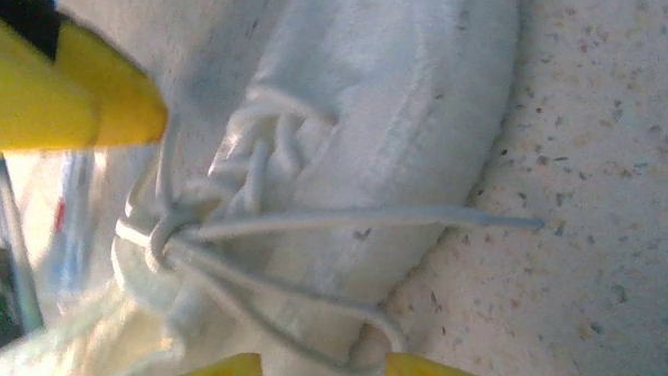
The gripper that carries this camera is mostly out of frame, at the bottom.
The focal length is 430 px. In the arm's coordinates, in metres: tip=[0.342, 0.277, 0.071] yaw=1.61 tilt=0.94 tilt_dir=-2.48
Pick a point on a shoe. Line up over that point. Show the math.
Shoe: pixel (403, 89)
Going straight down, the gripper lands at: (439, 358)
Offset right in the picture ~ 0.010 m (measured in the arm's xy plane; from this camera angle, the point appears left of the landing spot)
Offset up in the picture ~ 0.077 m
Picture right, in the arm's axes = (cos(yaw), sin(yaw)) = (cos(1.61), sin(1.61)) = (-0.039, 0.999)
Picture up, in the arm's axes = (-sin(yaw), cos(yaw)) = (-0.999, -0.039)
Move = offset right * picture right + offset up * picture up = 0.010 * (-0.039, 0.999) + 0.077 * (-0.999, -0.039) = (-0.077, 0.007) m
Target = tip + move = (0.342, 0.277) + (-0.077, 0.007) = (0.265, 0.284) m
Length of the move = sqrt((-0.077)**2 + 0.007**2) = 0.077 m
Lined up before moving (within 0.02 m)? 0.077 >= 0.02, so no
